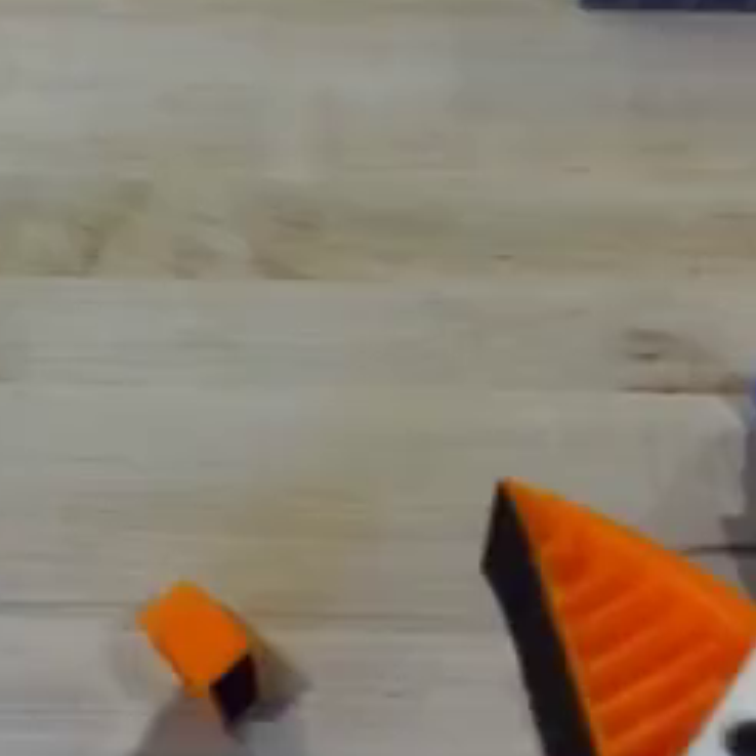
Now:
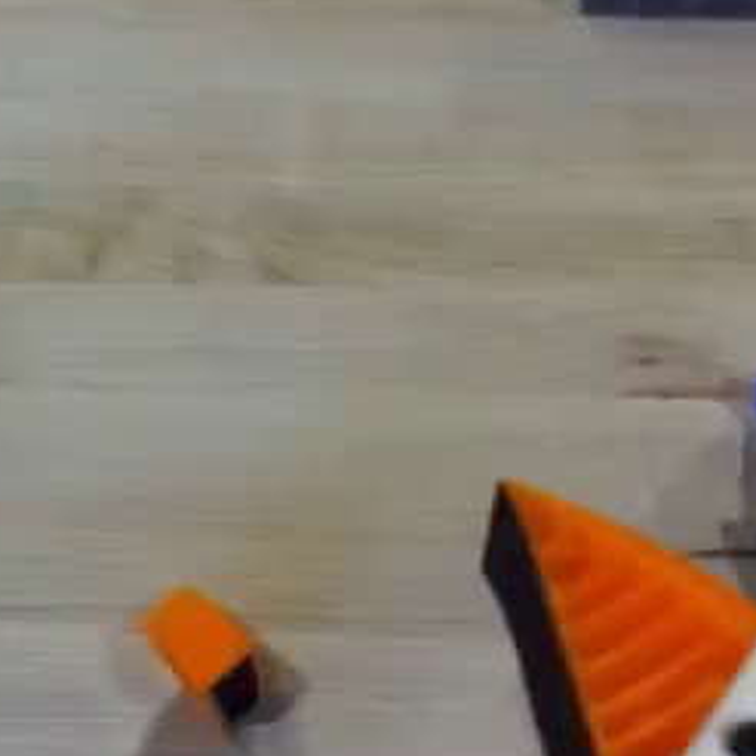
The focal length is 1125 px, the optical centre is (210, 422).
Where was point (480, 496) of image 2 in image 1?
[481, 493]
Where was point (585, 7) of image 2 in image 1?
[585, 0]
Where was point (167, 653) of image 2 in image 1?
[166, 649]
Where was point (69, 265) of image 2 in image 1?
[67, 260]
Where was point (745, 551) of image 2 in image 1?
[746, 547]
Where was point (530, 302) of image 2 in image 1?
[530, 297]
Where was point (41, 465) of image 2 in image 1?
[39, 461]
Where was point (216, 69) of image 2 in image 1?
[215, 63]
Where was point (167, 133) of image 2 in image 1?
[166, 127]
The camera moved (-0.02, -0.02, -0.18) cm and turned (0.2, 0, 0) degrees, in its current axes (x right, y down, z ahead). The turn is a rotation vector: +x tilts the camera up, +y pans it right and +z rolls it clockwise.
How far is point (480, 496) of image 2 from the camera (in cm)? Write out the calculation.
In image 1: (481, 493)
Lens distortion: small
Corrected for the turn = (481, 493) rotated by (-0.2, 0, 0) degrees = (481, 497)
Shift in x = 481 - 480 = 1 px, too small to triangulate
Depth ≈ 40.6 cm
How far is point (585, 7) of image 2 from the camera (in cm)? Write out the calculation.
In image 1: (585, 0)
Lens distortion: small
Corrected for the turn = (585, 0) rotated by (-0.2, 0, 0) degrees = (585, 4)
Shift in y = 4 - 7 = -3 px, too small to triangulate
Depth ≈ 47.9 cm
